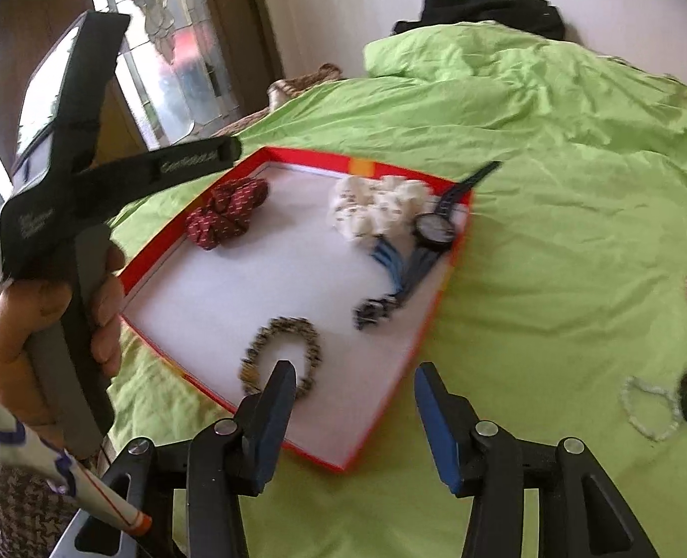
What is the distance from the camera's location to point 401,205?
224 mm

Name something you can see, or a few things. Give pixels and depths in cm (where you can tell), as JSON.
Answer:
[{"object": "leopard scrunchie", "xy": [285, 359]}, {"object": "watch", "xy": [434, 230], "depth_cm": 25.1}, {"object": "green sheet", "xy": [534, 145], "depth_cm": 37.1}]

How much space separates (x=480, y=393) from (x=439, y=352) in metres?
0.04

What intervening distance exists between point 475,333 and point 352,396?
9.5cm

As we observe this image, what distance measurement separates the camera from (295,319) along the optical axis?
0.674ft

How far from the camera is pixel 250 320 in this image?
0.721 feet

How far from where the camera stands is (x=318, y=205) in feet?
1.00

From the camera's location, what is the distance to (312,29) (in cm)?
84.8

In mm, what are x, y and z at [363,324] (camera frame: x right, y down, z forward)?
(13, 31, 204)

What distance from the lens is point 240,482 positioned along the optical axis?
0.06 m

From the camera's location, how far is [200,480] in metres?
0.05

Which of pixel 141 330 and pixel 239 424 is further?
pixel 141 330

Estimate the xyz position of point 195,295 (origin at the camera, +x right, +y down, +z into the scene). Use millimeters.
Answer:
(-128, 13, 244)

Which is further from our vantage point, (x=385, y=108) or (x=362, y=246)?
(x=385, y=108)

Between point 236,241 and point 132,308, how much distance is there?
0.412 feet

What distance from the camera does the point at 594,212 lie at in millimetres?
253

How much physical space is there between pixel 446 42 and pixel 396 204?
1.587 ft

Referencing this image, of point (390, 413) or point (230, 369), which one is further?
point (230, 369)
